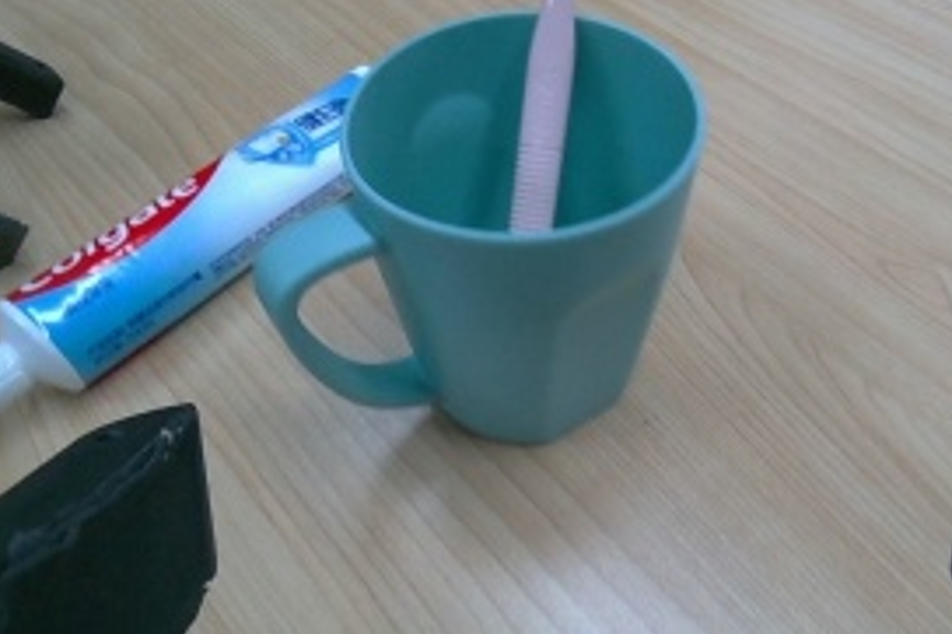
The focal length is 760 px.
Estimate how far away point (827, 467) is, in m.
0.237
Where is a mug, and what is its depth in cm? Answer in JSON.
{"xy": [523, 306], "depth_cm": 17.7}
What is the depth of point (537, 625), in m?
0.214
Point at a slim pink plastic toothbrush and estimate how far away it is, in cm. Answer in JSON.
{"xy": [554, 47], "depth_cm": 20.0}
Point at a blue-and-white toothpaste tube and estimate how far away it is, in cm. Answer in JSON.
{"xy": [89, 309], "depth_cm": 24.6}
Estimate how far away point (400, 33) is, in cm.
37.9
